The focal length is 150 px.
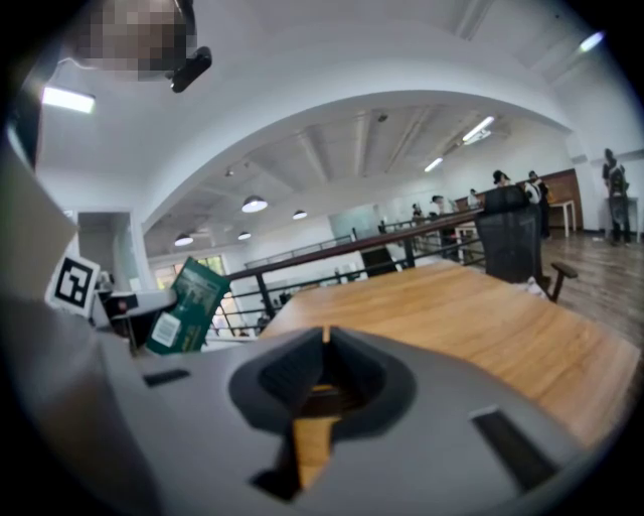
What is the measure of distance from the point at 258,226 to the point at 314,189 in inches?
116.89

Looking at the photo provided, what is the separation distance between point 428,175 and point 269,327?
7.079m

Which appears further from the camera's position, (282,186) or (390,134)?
(282,186)

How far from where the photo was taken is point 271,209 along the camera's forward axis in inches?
249.68

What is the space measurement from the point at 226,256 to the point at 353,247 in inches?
288.11

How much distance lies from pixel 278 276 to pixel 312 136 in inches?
215.22

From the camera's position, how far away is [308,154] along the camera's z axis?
4105mm

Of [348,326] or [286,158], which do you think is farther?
[286,158]

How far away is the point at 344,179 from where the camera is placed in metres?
5.861

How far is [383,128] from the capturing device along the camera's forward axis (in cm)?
323.8

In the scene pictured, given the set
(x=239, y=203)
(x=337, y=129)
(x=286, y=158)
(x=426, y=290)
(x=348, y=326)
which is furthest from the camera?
(x=239, y=203)

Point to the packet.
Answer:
[187,304]

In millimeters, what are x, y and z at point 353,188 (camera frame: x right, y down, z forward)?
(1079, -2602, 5811)

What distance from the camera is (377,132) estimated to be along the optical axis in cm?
341.3

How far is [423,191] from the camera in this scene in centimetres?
512.5

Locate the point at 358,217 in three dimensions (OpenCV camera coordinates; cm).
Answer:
(131.5, -149.7, 611.5)

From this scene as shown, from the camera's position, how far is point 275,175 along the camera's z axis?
4541 millimetres

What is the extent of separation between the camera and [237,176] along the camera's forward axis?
12.858 ft
